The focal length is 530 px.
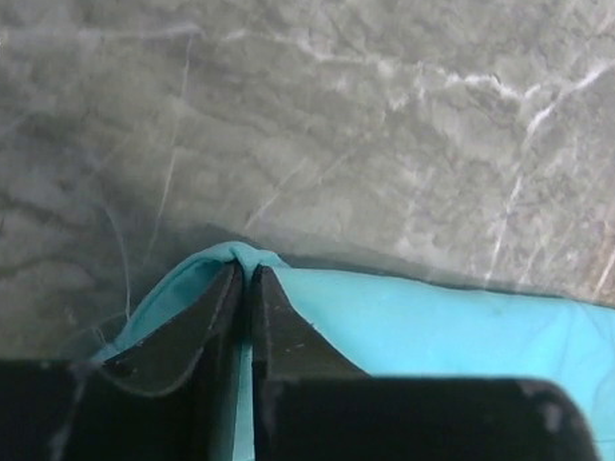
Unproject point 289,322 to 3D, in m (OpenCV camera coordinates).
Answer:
(-0.004, 0.017, 0.100)

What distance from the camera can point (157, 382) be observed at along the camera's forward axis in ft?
0.228

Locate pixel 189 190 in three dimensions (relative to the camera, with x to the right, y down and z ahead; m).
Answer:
(-0.035, -0.012, 0.152)

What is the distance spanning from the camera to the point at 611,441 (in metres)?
0.430

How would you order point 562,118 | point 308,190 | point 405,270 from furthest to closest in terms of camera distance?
1. point 562,118
2. point 405,270
3. point 308,190

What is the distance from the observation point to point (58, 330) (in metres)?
0.142

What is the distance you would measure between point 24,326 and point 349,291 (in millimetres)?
112

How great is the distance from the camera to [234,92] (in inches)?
5.94

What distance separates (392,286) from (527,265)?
0.102 meters

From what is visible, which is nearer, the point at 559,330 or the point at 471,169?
the point at 471,169

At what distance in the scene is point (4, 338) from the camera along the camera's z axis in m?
0.133

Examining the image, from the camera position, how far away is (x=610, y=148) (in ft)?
0.960

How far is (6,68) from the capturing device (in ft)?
0.376

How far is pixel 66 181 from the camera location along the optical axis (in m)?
0.130

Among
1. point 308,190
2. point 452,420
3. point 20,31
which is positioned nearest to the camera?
point 452,420

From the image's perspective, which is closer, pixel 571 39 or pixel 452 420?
pixel 452 420

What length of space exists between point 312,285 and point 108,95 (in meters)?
0.095

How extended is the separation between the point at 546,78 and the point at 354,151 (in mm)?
112

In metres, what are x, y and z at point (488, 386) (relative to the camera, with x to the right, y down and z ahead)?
(0.012, 0.010, 0.035)

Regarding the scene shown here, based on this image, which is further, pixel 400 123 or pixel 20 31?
pixel 400 123

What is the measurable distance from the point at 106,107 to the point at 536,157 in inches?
7.93

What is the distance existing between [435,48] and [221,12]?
0.088m

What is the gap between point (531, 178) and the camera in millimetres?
256
